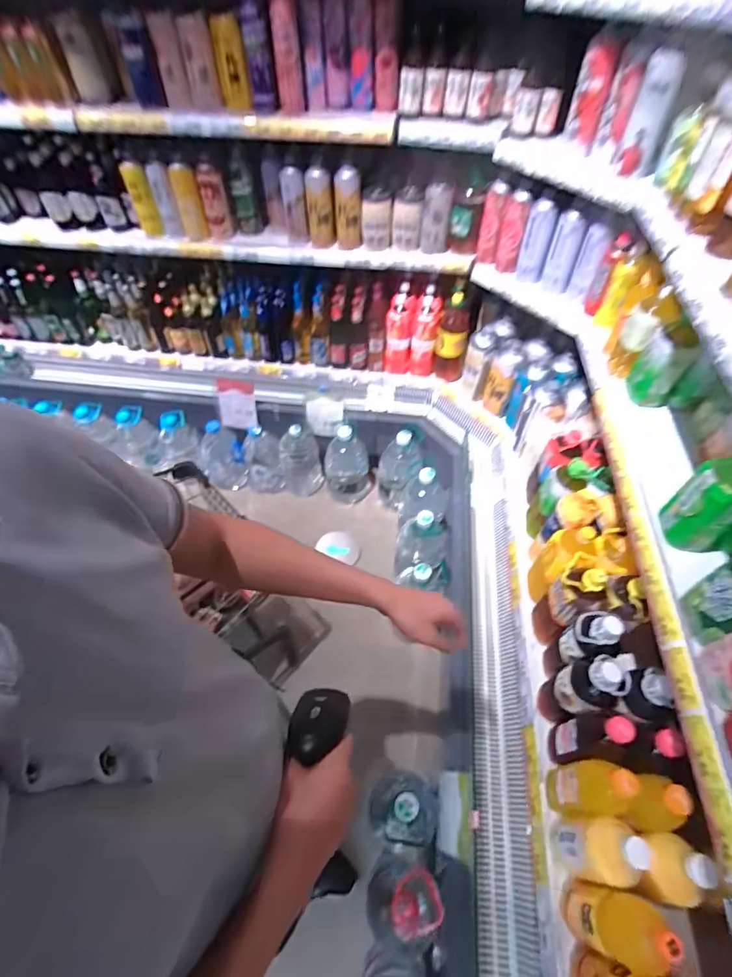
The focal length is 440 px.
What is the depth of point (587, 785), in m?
0.806
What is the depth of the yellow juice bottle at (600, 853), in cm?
77.9
